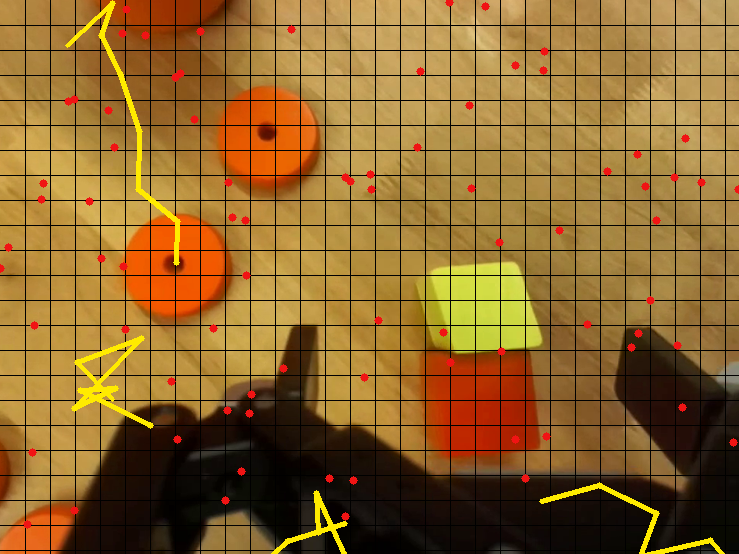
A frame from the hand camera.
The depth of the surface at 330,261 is 21.1 centimetres.
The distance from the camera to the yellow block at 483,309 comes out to 17.9 centimetres.
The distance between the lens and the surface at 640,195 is 22.1 centimetres.
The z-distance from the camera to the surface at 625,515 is 8.7 centimetres.
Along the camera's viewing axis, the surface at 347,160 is 21.5 centimetres out.
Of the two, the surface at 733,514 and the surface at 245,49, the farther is the surface at 245,49.
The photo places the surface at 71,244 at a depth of 20.6 centimetres.
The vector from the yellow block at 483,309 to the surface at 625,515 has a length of 9.6 centimetres.
